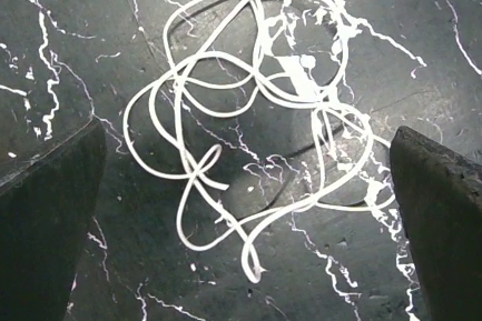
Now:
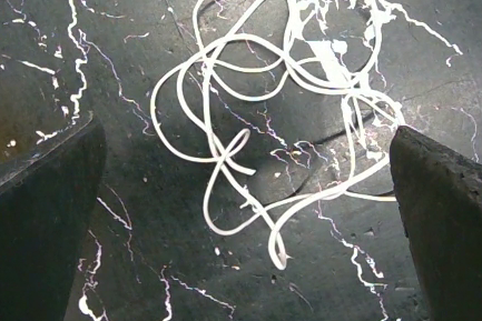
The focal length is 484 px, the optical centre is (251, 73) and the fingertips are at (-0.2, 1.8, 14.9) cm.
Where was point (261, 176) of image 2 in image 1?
[234, 190]
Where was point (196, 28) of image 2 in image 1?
[167, 46]
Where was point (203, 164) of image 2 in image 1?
[177, 181]
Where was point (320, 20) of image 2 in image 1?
[288, 36]
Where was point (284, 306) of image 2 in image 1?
[261, 319]
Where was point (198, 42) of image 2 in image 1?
[169, 61]
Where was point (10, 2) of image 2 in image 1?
out of view
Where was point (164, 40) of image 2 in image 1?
[135, 59]
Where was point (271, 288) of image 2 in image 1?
[247, 301]
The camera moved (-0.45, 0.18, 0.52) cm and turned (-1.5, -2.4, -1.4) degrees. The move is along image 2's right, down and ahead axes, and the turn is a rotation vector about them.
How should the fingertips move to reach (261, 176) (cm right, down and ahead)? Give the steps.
Same point in image 1: (234, 190)
Lens distortion: small
Without the rotation = (234, 190) rotated by (1.5, 2.4, 1.4) degrees = (252, 176)
Disparity in x = 252 - 261 = -9 px, too small to triangulate
Depth ≈ 24.9 cm
Right of the camera = (x - centre x) * depth / focal length = (261 - 251) * 24.9 / 484 = 0.5 cm
Down from the camera = (y - centre y) * depth / focal length = (176 - 73) * 24.9 / 484 = 5.3 cm
Offset = (right, down, depth) - fingertips = (0.5, 5.3, 24.9) - (-0.2, 1.8, 14.9) = (0.7, 3.5, 10.0) cm
Between the fingers? no
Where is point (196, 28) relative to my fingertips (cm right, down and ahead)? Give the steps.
Same point in image 1: (167, 46)
Lens distortion: small
Without the rotation = (167, 46) rotated by (1.5, 2.4, 1.4) degrees = (188, 32)
Disparity in x = 188 - 196 = -8 px, too small to triangulate
Depth ≈ 23.8 cm
Right of the camera = (x - centre x) * depth / focal length = (196 - 251) * 23.8 / 484 = -2.7 cm
Down from the camera = (y - centre y) * depth / focal length = (28 - 73) * 23.8 / 484 = -2.2 cm
Offset = (right, down, depth) - fingertips = (-2.7, -2.2, 23.8) - (-0.2, 1.8, 14.9) = (-2.5, -4.0, 8.9) cm
Between the fingers? no
